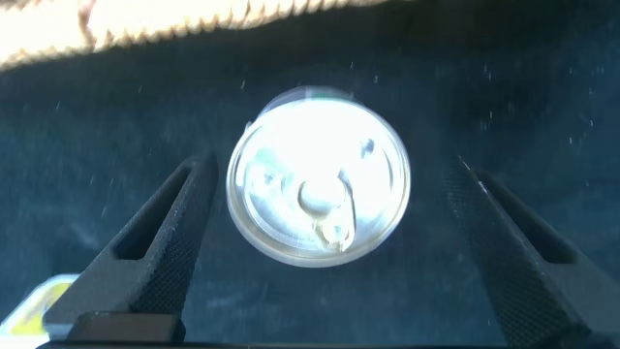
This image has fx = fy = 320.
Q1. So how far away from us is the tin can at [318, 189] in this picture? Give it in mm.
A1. 103

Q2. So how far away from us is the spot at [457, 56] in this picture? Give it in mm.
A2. 127

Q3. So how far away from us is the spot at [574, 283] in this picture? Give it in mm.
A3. 72

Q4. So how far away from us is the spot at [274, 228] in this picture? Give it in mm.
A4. 108

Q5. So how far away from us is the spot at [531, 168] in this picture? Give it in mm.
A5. 150

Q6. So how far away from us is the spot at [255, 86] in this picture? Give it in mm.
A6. 130

